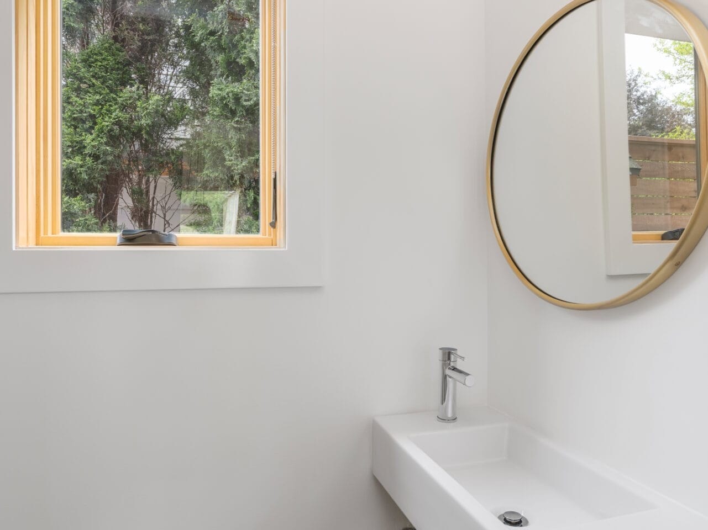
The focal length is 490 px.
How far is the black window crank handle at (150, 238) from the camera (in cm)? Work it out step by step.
Endpoints: (117, 238), (177, 238)
True span ≈ 14.4 cm
Span in the image = 177 − 117 = 60 px
Distance from the camera = focal length × true span ÷ span in the image = 490 × 14.4 ÷ 60 = 117.6 cm
